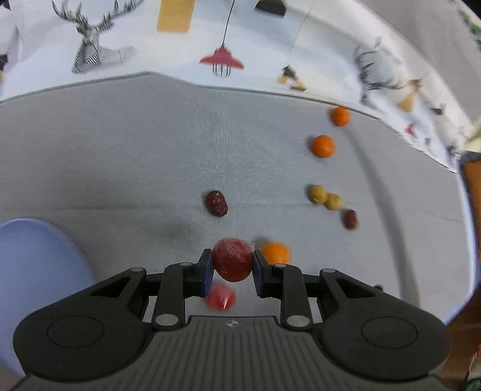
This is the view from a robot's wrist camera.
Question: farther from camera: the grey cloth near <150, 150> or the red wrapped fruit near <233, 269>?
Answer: the grey cloth

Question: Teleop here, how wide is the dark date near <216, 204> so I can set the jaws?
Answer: ~25 mm

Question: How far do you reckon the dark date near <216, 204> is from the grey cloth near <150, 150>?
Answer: ~108 mm

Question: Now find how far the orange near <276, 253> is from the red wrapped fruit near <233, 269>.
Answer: ~123 mm

